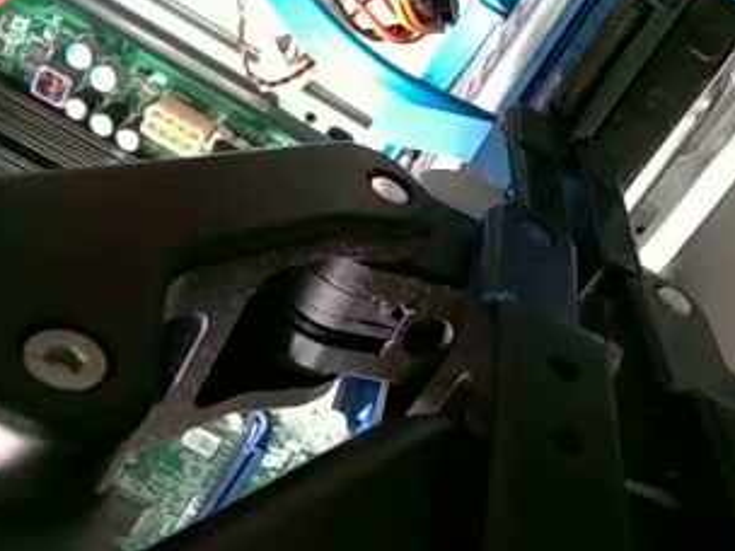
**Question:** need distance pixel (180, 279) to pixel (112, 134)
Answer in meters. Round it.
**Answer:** 0.24

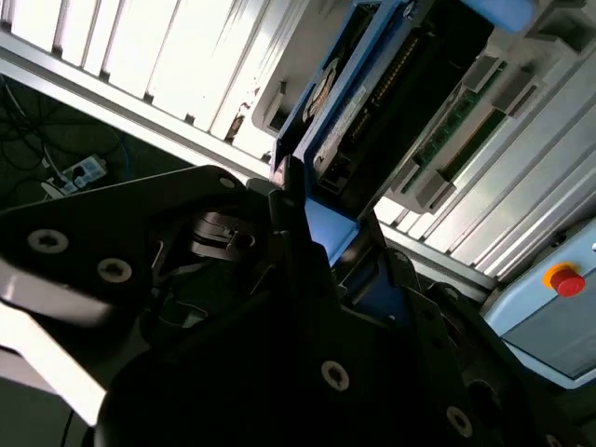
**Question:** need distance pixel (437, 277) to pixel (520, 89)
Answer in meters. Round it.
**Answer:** 0.23

